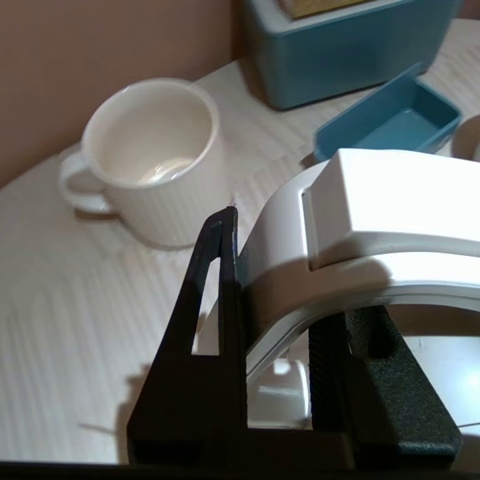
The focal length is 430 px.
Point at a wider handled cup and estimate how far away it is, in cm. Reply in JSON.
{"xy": [147, 160], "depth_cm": 35.6}
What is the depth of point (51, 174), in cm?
40.9
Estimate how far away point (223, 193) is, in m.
0.336
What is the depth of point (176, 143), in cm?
35.5
